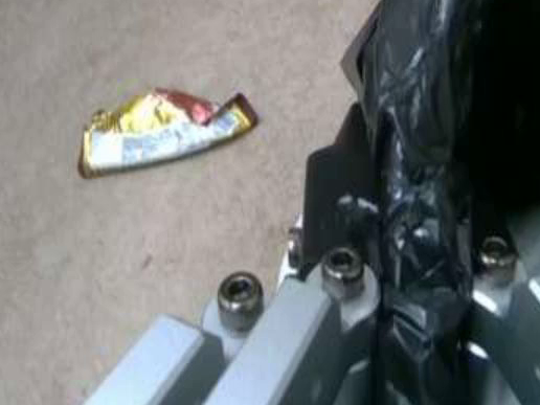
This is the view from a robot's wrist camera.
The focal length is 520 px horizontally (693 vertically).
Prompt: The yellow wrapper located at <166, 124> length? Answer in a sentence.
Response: The longest visible dimension of the yellow wrapper located at <166, 124> is 195 millimeters.

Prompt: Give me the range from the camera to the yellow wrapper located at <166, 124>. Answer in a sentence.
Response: Looking through the camera, the yellow wrapper located at <166, 124> is about 593 millimeters away.

